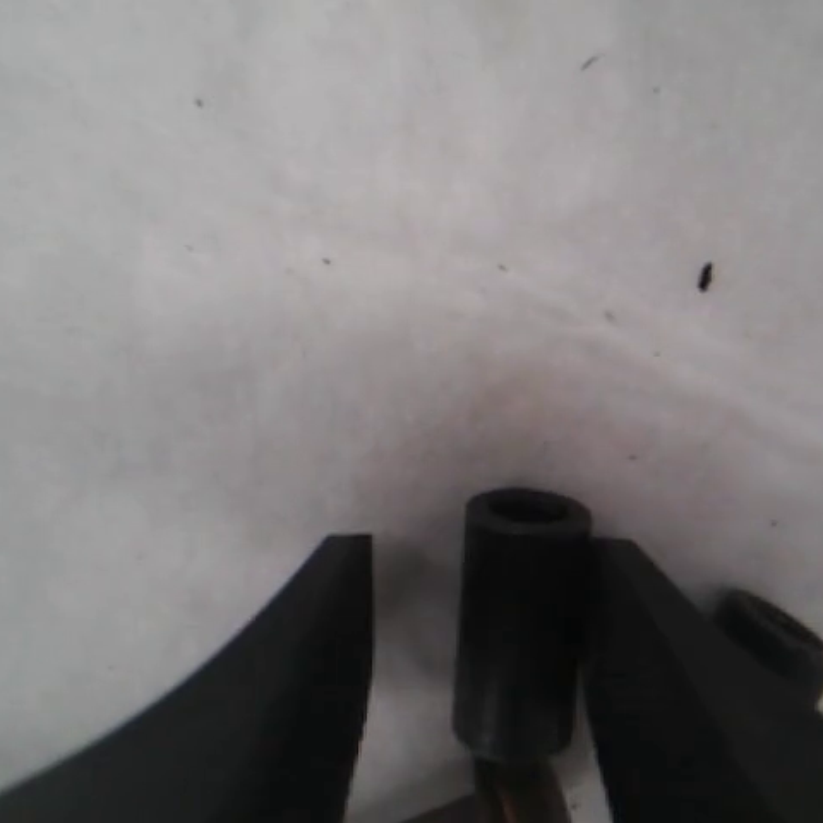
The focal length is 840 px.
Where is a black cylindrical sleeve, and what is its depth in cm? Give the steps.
Pixel: (522, 624)
Edge pixels: (514, 763), (533, 491)
Span in pixels = √((533 − 514)² + (763 − 491)²) = 273 px
Actual span ≈ 3.7 cm
Distance from the camera = focal length × actual span ÷ span in pixels = 840 × 3.7 ÷ 273 = 11.4 cm
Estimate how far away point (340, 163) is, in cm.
12.0
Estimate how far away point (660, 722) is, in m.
0.08
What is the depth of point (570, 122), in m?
0.12
